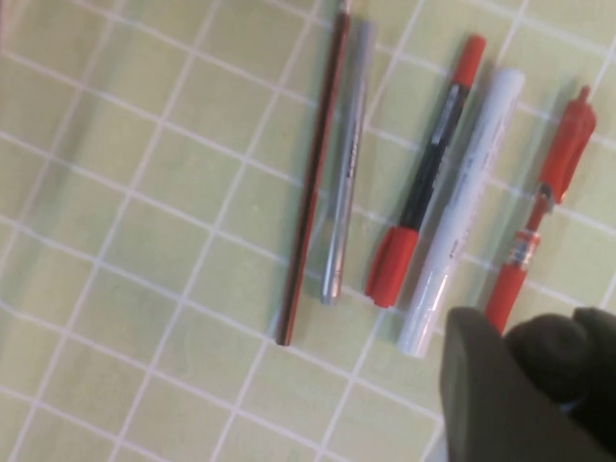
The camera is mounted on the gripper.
[request] Estimate the camera's range to the spot at column 535, row 75. No need to be exact.
[reply] 288 millimeters
[request] Guess how far the spot at column 345, row 61 is from the lens. No need to be exact.
[reply] 291 millimeters
[request] What distance separates the spot at column 605, row 157 from the camera? No need to be exact.
[reply] 286 millimeters
[request] Q: distance between the spot at column 443, row 254 and the spot at column 584, row 102? No need to be exact.
[reply] 98 millimeters
